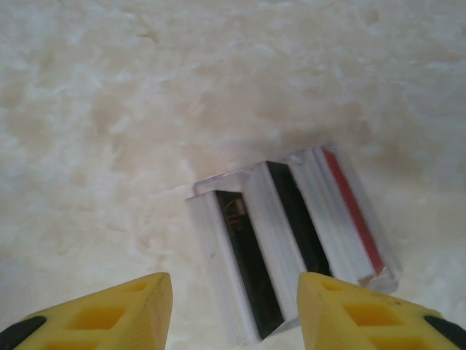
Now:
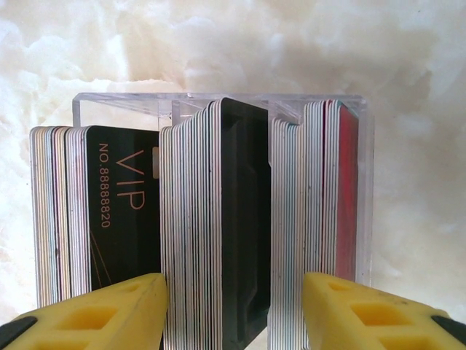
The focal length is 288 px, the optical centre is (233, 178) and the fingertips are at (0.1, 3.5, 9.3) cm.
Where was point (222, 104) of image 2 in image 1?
[267, 164]
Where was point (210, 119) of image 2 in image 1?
[263, 171]
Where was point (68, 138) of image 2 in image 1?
[206, 198]
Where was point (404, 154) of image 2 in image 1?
[374, 166]
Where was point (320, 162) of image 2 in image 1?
[323, 179]
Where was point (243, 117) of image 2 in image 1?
[276, 171]
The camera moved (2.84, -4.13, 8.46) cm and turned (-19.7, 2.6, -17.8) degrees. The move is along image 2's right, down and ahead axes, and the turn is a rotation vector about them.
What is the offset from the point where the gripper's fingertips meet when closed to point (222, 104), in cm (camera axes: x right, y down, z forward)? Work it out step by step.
In image 1: (267, 164)
Lens distortion: small
Corrected for the turn = (267, 164) rotated by (19.7, -2.6, 17.8) degrees = (275, 71)
Disparity in x = 275 - 222 = 53 px
Pixels from centre = 275 - 233 = 42 px
Depth = (focal length * move right - pixels from centre * move ahead) / disparity = (288 * 2.84 - 42 * 8.46) / 53 = (817.92 - 355.32) / 53 = 462.6 / 53 = 8.7 cm
Right of the camera = (x - centre x) * depth / focal length = (222 - 233) * 8.7 / 288 = -0.3 cm
Down from the camera = (y - centre y) * depth / focal length = (104 - 178) * 8.7 / 288 = -2.2 cm
From the fingertips = (right, down, depth) - fingertips = (-0.3, -2.2, 8.7) - (0.1, 3.5, 9.3) = (-0.4, -5.7, -0.6) cm
Is that point where the fingertips would close? no
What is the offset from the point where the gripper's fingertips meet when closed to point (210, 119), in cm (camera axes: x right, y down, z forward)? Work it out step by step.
In image 1: (263, 171)
Lens distortion: small
Corrected for the turn = (263, 171) rotated by (19.7, -2.6, 17.8) degrees = (268, 77)
Disparity in x = 268 - 210 = 58 px
Pixels from centre = 268 - 233 = 35 px
Depth = (focal length * move right - pixels from centre * move ahead) / disparity = (288 * 2.84 - 35 * 8.46) / 58 = (817.92 - 296.1) / 58 = 521.82 / 58 = 9.0 cm
Right of the camera = (x - centre x) * depth / focal length = (210 - 233) * 9.0 / 288 = -0.7 cm
Down from the camera = (y - centre y) * depth / focal length = (119 - 178) * 9.0 / 288 = -1.8 cm
From the fingertips = (right, down, depth) - fingertips = (-0.7, -1.8, 9.0) - (0.1, 3.5, 9.3) = (-0.8, -5.3, -0.3) cm
Is that point where the fingertips would close? no
